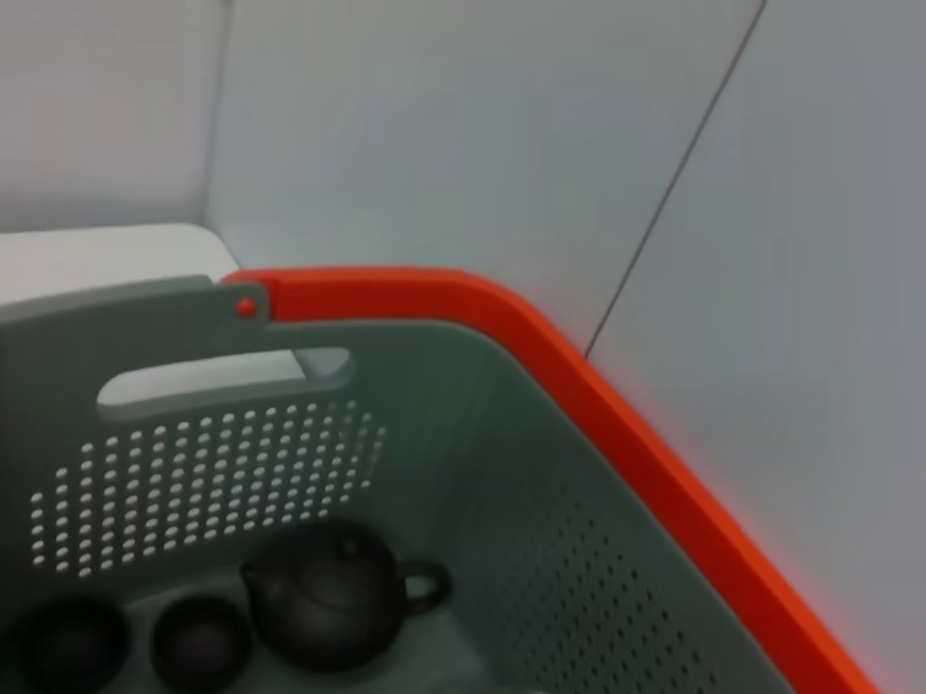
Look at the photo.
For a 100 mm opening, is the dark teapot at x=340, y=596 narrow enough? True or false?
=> True
